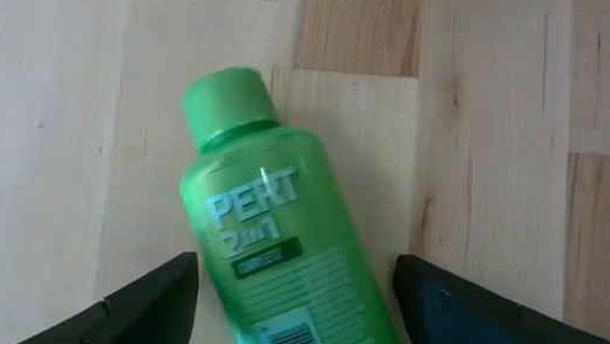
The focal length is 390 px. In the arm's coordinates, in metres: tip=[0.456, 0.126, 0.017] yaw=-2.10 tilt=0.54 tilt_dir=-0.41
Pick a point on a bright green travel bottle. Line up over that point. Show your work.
Bright green travel bottle: pixel (283, 255)
Going straight down, the gripper lands at: (299, 279)
Error right in the image ≈ -0.003 m
Error up in the image ≈ 0.004 m
Image right, in the arm's axes = (cos(yaw), sin(yaw)) = (cos(-2.10), sin(-2.10)) = (-0.505, -0.863)
Image up, in the arm's axes = (-sin(yaw), cos(yaw)) = (0.863, -0.505)
Move = error right * image right + error up * image up = -0.003 * (-0.505, -0.863) + 0.004 * (0.863, -0.505) = (0.005, 0.001) m
Goal = tip + move = (0.456, 0.126) + (0.005, 0.001) = (0.461, 0.127) m
Length of the move = sqrt(0.005^2 + 0.001^2) = 0.005 m
Lined up before moving (within 0.02 m)? 0.005 < 0.02, so yes
